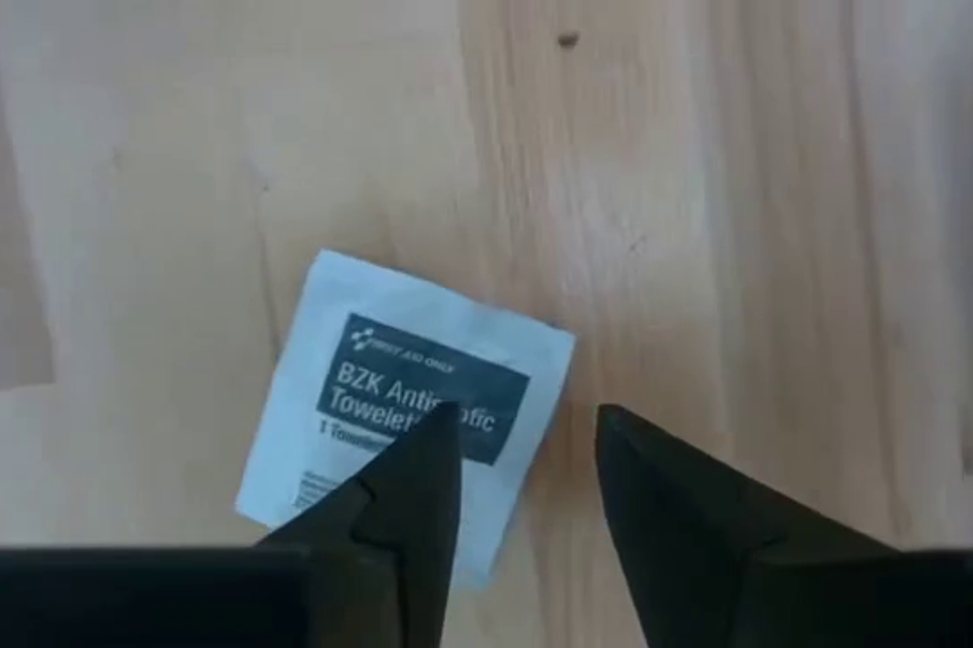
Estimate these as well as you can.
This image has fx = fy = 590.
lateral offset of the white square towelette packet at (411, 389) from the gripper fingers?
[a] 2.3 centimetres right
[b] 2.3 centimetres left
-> b
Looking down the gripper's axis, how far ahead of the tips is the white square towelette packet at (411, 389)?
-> 0.6 centimetres
